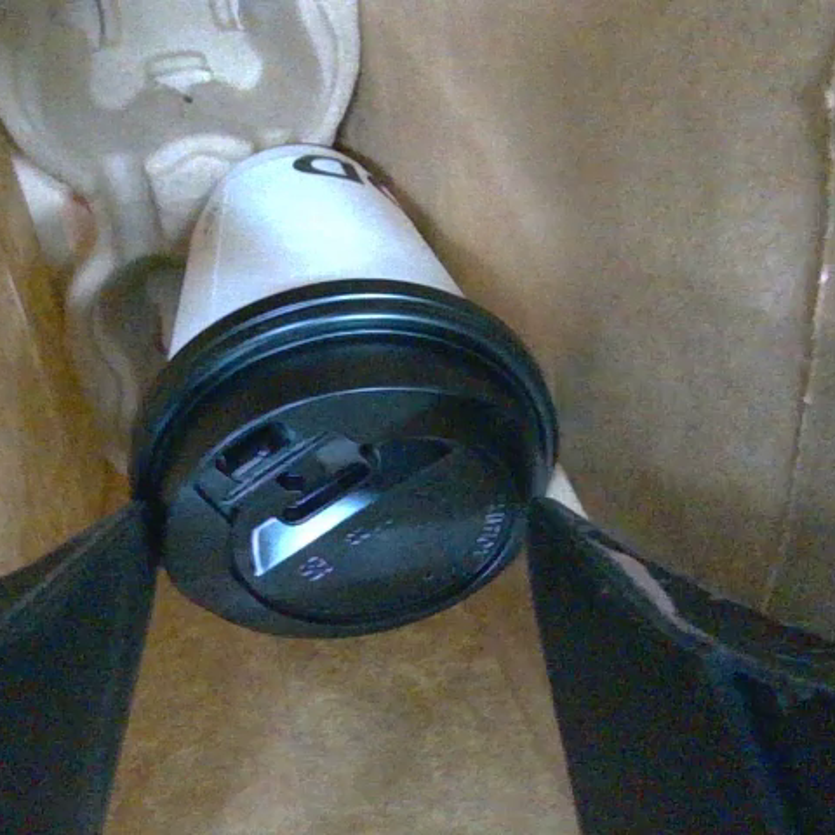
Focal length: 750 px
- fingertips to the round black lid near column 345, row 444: 2.0 cm.
